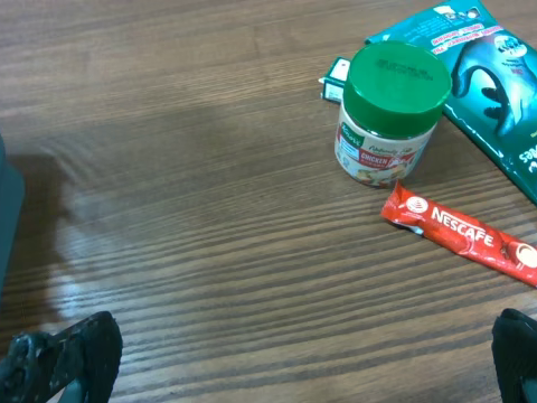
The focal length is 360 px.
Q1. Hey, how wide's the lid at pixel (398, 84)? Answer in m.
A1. 0.060m.

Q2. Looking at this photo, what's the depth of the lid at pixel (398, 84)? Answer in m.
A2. 0.224m.

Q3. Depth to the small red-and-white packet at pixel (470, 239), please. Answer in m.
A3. 0.252m.

